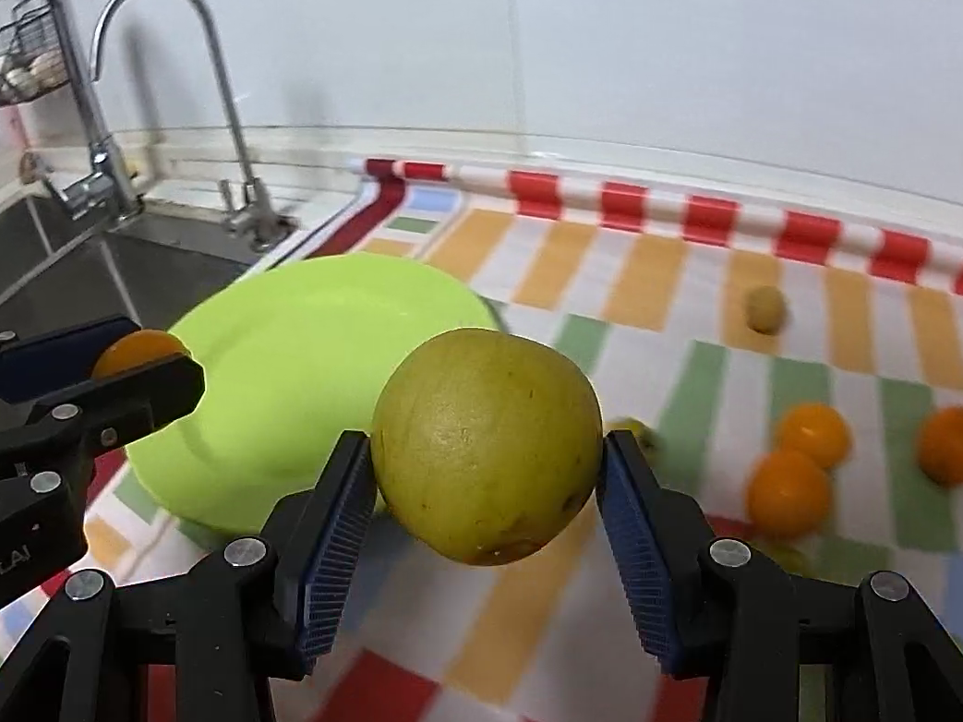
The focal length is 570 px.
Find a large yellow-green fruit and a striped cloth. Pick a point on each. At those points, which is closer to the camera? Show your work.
Large yellow-green fruit: at (485, 436), depth: about 9.9 cm
Striped cloth: at (479, 706), depth: about 16.7 cm
Compare the depths: 9.9 < 16.7
Closer to the camera: large yellow-green fruit
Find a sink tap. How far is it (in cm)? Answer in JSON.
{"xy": [254, 219], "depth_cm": 47.3}
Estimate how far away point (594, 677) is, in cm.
17.2
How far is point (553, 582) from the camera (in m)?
0.208
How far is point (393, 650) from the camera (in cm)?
18.7
